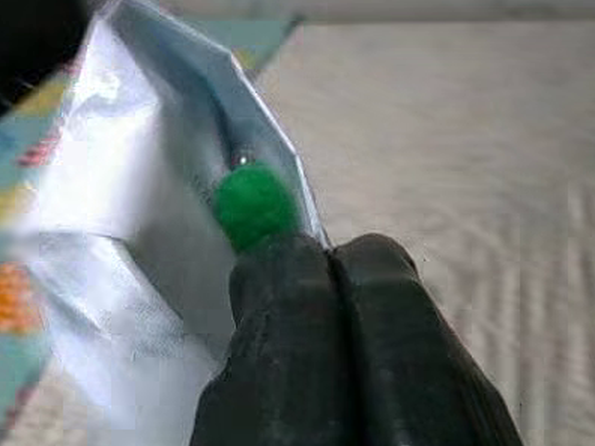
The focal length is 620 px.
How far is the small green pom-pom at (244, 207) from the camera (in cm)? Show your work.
True span ~ 1.5 cm
Endpoints: (216, 219), (287, 190)
Span in pixels = sqrt((287 - 216)**2 + (219 - 190)**2) = 77 px
Distance from the camera = focal length * true span / span in pixels = 620 * 1.5 / 77 = 12.1 cm
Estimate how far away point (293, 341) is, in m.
0.07
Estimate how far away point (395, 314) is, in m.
0.07
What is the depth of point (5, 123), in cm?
111.5
